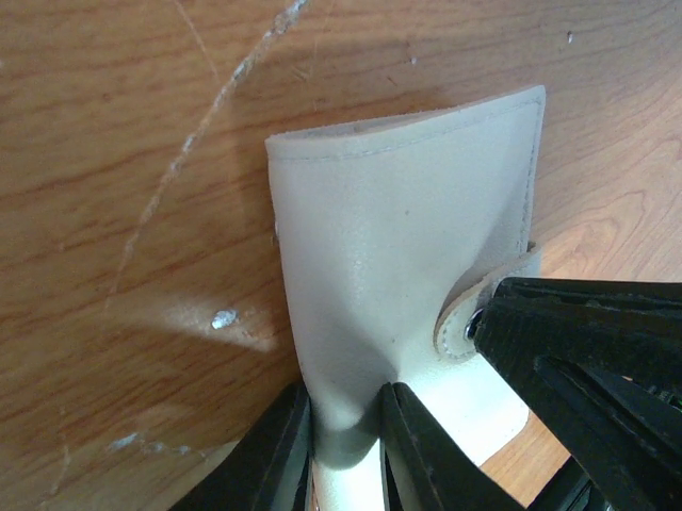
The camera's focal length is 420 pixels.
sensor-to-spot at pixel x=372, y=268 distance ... 0.08 meters
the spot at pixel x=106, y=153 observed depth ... 0.06 meters
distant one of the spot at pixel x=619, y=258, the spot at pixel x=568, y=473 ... The spot at pixel x=568, y=473
